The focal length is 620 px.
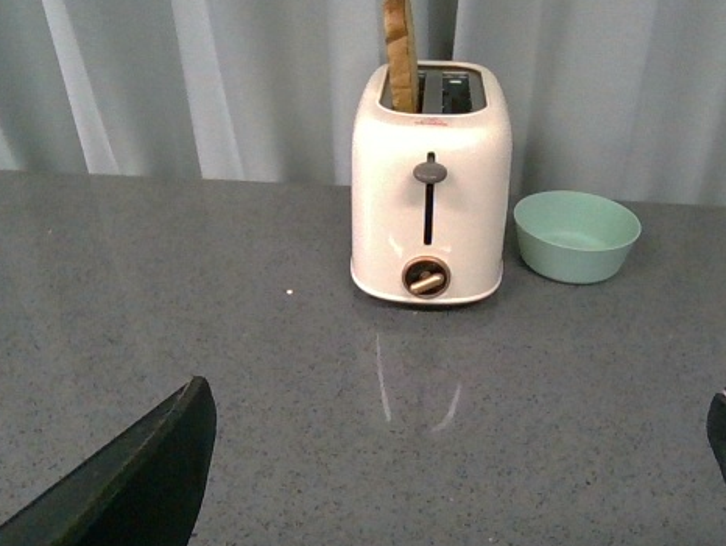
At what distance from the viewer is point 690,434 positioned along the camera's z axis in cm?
41.2

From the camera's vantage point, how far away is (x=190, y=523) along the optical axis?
9.4cm

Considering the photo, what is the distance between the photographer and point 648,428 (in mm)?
418

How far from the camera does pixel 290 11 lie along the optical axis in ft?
2.281

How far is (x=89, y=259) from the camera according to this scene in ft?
2.087

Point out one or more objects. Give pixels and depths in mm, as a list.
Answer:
- cream toaster [432,187]: 462 mm
- green bowl [577,234]: 640 mm

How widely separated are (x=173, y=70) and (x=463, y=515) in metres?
0.602

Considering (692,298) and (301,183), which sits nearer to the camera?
(692,298)

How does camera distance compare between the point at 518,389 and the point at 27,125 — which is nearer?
the point at 518,389

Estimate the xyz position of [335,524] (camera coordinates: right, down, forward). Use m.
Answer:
(-0.016, 0.146, 0.362)

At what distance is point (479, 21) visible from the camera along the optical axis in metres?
0.625

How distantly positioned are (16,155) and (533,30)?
2.142ft

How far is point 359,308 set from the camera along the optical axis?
550 mm

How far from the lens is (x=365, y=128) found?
1.555 feet

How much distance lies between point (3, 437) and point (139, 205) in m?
0.365

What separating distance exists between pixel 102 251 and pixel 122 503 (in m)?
0.622

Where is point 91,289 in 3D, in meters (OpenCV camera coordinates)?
(-0.250, 0.015, 0.588)

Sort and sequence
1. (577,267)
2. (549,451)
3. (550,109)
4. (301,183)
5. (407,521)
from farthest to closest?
(301,183)
(550,109)
(577,267)
(549,451)
(407,521)
